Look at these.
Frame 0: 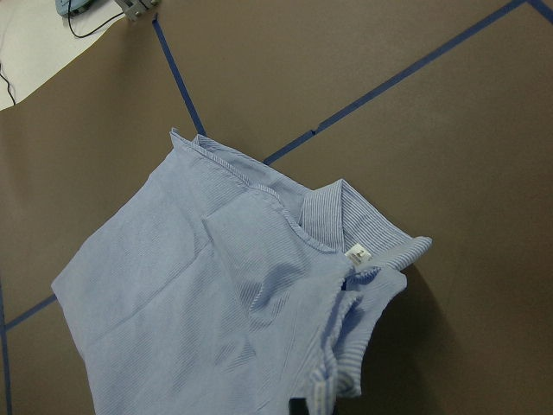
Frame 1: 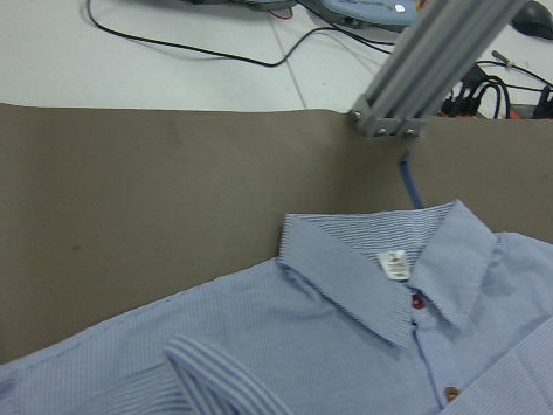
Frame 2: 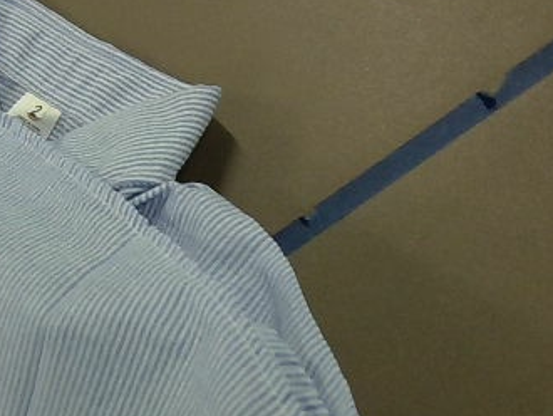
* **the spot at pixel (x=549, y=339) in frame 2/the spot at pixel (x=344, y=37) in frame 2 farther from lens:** the spot at pixel (x=344, y=37) in frame 2
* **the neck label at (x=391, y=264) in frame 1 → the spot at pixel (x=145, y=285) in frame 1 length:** 19.5 centimeters
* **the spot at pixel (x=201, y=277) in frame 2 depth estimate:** 22.0 centimeters
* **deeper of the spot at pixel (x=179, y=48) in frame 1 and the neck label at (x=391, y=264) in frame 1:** the spot at pixel (x=179, y=48) in frame 1
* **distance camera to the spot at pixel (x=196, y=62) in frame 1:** 49.5 centimeters
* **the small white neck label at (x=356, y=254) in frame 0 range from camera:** 38.5 centimeters
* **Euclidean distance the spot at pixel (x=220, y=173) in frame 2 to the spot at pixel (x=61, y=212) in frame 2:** 6.2 centimeters
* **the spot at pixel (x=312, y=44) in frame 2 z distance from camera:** 30.7 centimeters
